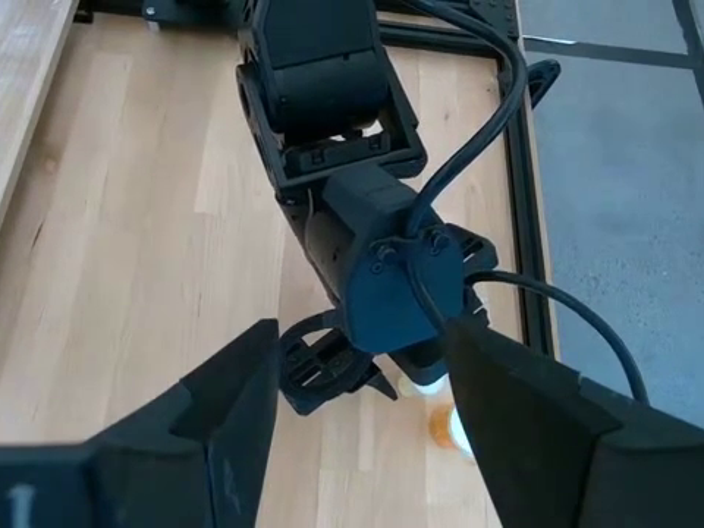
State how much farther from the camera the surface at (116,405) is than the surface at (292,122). about 16.6 cm
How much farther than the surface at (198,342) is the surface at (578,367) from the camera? about 92.2 cm
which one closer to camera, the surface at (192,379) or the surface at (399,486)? the surface at (192,379)
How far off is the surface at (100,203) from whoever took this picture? about 46.0 cm
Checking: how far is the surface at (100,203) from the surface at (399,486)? about 39.1 cm
